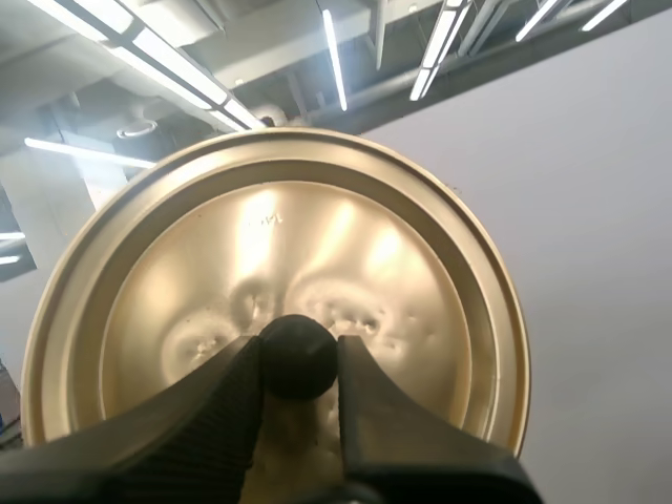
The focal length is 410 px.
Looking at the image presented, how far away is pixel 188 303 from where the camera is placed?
146 mm

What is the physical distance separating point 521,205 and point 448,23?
3.249 m

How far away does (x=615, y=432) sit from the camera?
50.6 centimetres

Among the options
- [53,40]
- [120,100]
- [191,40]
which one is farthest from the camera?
[120,100]

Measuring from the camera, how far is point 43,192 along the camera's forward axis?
3648 mm

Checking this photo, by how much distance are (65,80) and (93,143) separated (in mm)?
1261

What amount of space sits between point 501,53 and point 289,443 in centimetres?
567.5

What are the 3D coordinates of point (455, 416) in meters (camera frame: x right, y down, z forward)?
(0.040, 0.060, 0.146)

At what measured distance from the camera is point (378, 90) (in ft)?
15.081

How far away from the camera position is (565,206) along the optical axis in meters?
0.483

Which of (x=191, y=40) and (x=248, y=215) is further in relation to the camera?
(x=191, y=40)

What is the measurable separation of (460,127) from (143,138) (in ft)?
12.489

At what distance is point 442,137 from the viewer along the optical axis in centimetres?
48.3

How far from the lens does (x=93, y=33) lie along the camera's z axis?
69.35 inches

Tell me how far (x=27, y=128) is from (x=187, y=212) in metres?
4.004

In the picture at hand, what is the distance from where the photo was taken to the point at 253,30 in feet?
9.592

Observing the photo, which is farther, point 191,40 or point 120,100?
point 120,100

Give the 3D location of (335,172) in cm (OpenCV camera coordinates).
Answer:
(-0.3, -3.0, 15.5)

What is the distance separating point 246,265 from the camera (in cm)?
14.9

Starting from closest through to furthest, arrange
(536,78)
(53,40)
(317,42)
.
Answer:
(536,78), (53,40), (317,42)

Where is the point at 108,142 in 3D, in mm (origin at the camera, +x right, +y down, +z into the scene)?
(-2125, -983, 3662)

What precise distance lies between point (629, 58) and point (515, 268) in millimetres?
272

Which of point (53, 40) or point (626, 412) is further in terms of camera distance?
point (53, 40)
